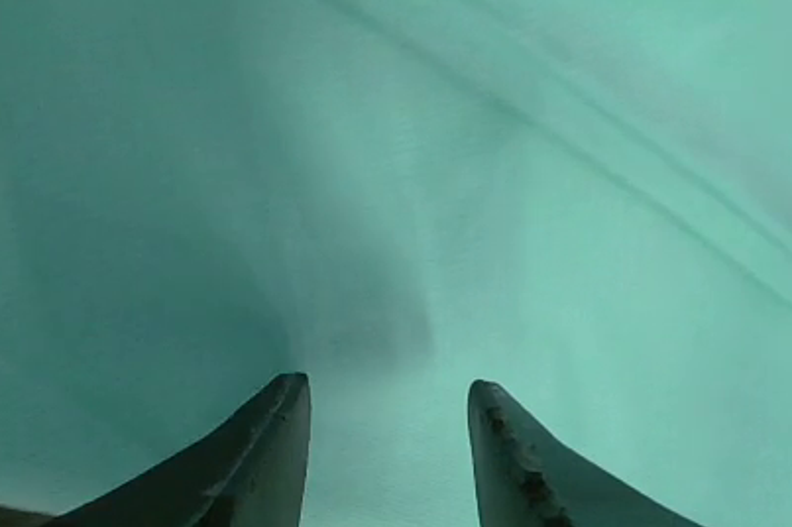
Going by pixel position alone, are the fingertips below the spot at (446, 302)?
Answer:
yes
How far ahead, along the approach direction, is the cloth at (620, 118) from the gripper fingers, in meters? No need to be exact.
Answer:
0.06 meters
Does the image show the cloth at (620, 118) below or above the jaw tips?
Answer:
above
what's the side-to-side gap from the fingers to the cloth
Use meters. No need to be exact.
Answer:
right 0.05 meters
